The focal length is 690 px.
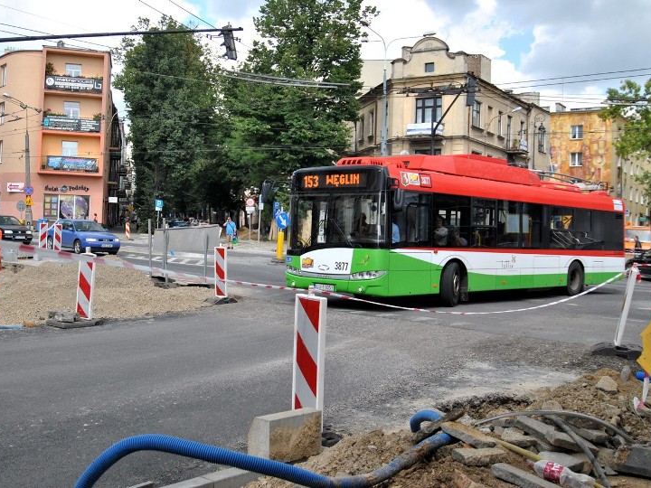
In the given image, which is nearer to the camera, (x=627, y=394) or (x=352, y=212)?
(x=627, y=394)

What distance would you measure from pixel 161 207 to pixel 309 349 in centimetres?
4938

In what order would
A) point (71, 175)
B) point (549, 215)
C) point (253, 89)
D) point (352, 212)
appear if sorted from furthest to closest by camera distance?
point (71, 175) → point (253, 89) → point (549, 215) → point (352, 212)

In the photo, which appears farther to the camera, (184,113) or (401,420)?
(184,113)

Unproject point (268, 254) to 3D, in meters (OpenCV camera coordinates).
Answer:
(-3.14, 0.57, 37.86)

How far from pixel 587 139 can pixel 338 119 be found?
1156 inches

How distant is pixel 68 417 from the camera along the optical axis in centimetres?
581

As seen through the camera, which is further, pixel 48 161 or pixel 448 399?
pixel 48 161

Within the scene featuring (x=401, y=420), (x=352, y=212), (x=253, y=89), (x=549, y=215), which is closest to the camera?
(x=401, y=420)

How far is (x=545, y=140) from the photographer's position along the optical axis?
203 feet

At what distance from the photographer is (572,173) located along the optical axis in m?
65.2

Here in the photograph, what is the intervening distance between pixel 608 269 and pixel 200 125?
43635mm

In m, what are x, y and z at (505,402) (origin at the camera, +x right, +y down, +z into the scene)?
(1.75, 1.54, 6.81)

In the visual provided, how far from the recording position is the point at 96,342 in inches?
384

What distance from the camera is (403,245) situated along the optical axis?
14334mm

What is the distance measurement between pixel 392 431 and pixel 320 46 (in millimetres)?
41095

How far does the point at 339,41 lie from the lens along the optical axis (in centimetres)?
4452

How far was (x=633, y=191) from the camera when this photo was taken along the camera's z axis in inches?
2905

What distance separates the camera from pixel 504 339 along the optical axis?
1110 centimetres

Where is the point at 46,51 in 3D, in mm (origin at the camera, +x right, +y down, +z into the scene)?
(-21722, -15036, 53381)

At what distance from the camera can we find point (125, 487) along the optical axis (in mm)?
4402

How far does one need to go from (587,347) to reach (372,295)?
5.45 metres

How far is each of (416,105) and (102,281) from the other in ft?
113
